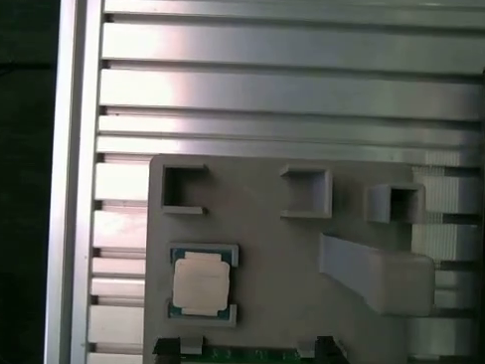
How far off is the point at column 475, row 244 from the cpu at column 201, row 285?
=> 0.233 m
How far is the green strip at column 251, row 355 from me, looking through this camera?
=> 0.303 m
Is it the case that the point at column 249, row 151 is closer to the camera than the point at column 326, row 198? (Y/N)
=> N
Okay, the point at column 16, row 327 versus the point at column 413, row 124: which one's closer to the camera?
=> the point at column 413, row 124
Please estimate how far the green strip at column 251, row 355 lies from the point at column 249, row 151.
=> 0.164 m
